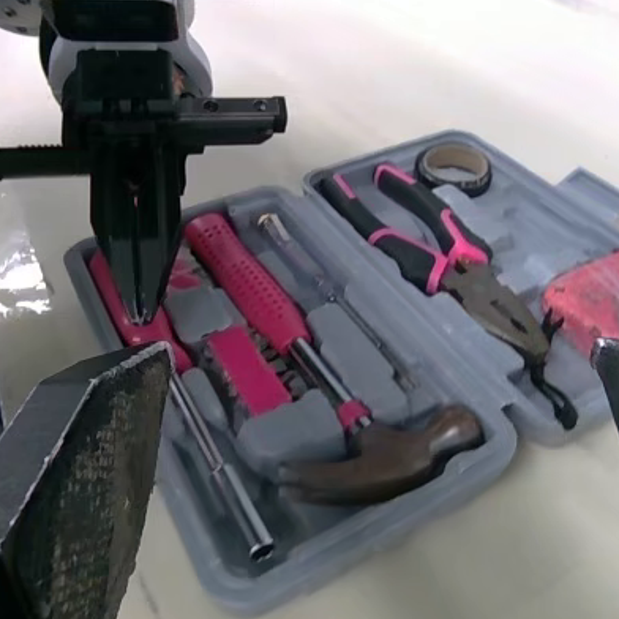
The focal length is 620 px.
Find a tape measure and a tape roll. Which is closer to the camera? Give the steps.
Tape measure: pixel (616, 302), depth ≈ 26.6 cm
Tape roll: pixel (455, 166), depth ≈ 35.8 cm
Compare the depths: 26.6 < 35.8
Closer: tape measure
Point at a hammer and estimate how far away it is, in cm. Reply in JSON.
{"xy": [379, 457], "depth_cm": 21.5}
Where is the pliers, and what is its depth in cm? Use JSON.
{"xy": [442, 253], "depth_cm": 30.1}
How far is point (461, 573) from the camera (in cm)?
20.1
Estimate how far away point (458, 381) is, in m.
0.239
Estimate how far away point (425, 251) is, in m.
0.288
